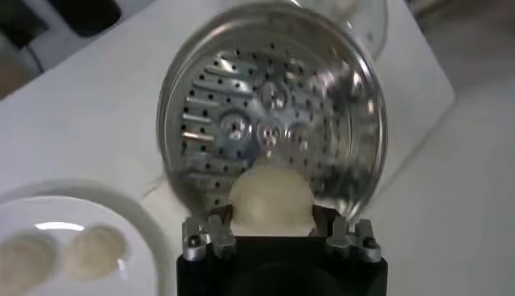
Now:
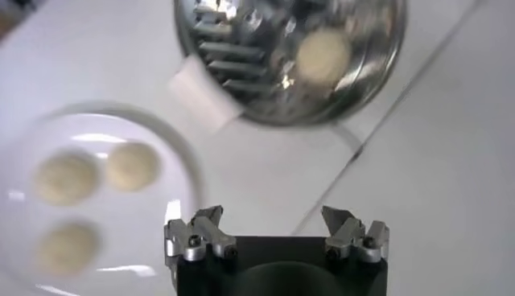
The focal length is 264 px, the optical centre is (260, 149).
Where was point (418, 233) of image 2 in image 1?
out of view
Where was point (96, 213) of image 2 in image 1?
out of view
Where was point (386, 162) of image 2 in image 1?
hidden
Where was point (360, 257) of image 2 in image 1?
on the gripper
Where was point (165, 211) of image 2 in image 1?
out of view
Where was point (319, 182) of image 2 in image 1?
hidden
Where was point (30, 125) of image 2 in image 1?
out of view
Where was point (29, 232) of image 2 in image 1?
out of view
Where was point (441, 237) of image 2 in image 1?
out of view
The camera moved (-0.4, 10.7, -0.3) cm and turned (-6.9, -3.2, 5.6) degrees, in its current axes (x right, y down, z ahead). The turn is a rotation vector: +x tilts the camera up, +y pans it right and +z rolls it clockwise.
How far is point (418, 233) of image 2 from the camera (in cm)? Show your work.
In image 1: out of view, so can't triangulate
Depth ≈ 65.5 cm
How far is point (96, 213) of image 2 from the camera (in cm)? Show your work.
In image 1: out of view, so can't triangulate
Depth ≈ 45.3 cm
